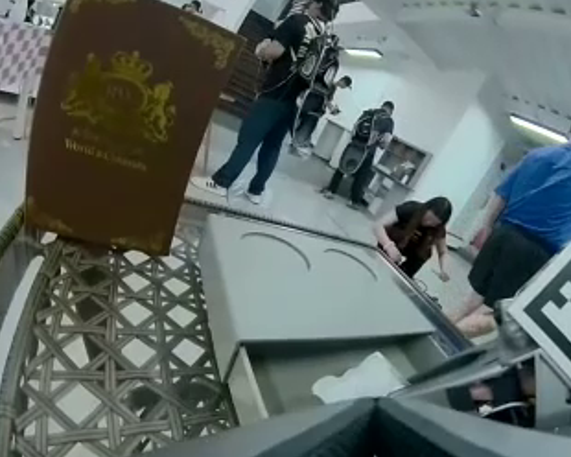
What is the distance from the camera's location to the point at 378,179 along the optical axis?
413.9 cm

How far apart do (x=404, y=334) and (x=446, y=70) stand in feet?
15.751

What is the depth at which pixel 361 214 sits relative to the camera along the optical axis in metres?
3.949

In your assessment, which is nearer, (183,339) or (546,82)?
(183,339)

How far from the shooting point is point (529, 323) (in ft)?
0.362

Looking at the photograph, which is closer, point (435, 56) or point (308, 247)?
point (308, 247)

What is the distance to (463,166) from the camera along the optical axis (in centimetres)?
376.2

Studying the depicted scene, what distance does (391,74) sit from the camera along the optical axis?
4.422 metres

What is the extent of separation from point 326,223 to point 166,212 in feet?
8.905

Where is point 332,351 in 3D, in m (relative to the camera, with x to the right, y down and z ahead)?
(0.040, 0.116, 0.246)

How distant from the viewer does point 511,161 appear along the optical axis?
3876 mm

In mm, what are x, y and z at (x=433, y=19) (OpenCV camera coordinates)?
(1524, -2534, 2575)

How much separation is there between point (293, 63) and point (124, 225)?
202.4 centimetres

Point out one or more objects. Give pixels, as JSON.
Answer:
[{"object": "lattice table", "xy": [102, 365]}, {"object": "tall brown box", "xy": [124, 118]}]

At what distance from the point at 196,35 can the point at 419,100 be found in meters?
4.686

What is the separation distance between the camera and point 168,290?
0.280 m

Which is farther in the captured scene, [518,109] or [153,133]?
[518,109]

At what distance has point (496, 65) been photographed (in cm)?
279.9
